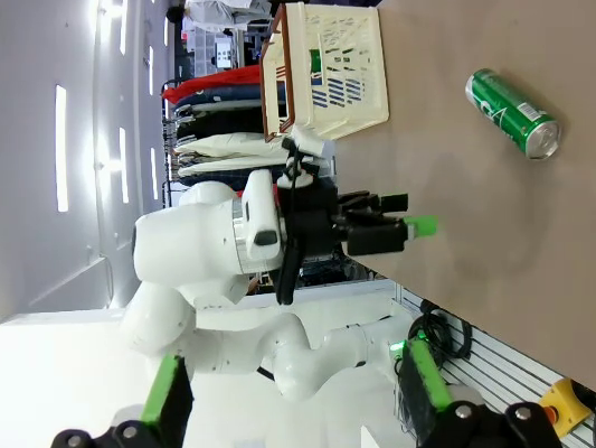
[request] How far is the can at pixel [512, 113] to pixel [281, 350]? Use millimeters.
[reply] That's roughly 765 millimeters.
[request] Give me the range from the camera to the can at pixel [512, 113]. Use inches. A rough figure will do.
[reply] Roughly 15 inches.
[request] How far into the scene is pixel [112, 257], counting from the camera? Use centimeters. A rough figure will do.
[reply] Depth: 453 centimeters.
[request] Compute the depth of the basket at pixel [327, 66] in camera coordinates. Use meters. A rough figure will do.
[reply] Its depth is about 0.75 meters.
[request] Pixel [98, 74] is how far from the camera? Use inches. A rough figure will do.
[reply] That's 158 inches.
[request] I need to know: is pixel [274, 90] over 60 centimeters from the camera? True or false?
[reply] true
